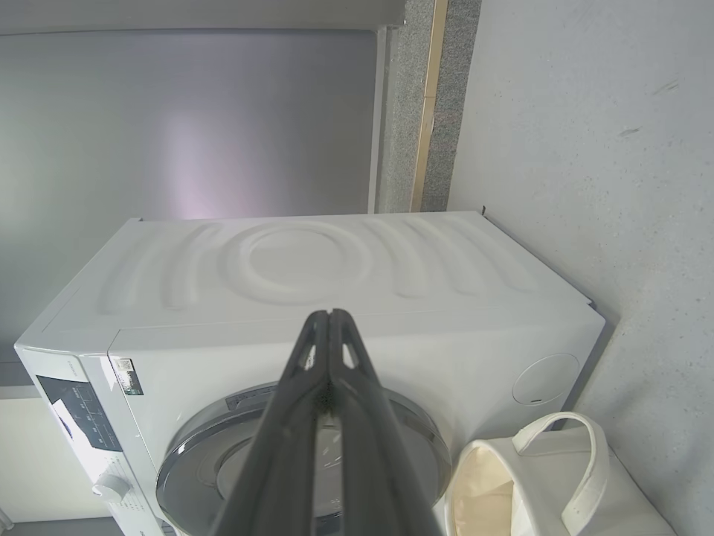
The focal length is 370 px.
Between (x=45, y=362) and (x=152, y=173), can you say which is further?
(x=152, y=173)

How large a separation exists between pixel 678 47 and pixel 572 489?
56.3 cm

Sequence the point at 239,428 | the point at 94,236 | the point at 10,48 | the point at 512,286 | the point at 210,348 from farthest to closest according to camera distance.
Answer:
the point at 94,236, the point at 10,48, the point at 512,286, the point at 239,428, the point at 210,348

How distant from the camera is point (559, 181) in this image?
2.167ft

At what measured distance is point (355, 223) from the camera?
791 millimetres

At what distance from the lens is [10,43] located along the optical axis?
0.921 meters

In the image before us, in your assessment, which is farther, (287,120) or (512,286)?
(287,120)

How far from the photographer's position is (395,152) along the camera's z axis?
1145 millimetres

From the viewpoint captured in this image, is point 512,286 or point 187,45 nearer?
point 512,286

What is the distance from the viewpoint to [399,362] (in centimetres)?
51.1

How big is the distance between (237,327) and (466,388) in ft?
1.153

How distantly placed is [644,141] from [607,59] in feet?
0.477

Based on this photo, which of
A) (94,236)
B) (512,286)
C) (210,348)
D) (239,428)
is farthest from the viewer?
(94,236)

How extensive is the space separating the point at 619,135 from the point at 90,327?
2.645 ft

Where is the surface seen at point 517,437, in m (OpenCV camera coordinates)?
(0.220, 0.234, 0.518)

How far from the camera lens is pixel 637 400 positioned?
20.79 inches

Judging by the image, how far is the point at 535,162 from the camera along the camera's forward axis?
0.719m

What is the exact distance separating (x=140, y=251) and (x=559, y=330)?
71.0cm

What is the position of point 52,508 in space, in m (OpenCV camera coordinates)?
(-1.437, 1.142, 1.578)

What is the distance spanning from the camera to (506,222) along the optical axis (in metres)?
0.818

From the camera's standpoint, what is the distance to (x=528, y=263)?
67.9cm

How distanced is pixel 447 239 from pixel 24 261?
1.425 metres

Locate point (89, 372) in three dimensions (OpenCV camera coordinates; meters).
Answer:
(-0.378, 0.148, 0.487)
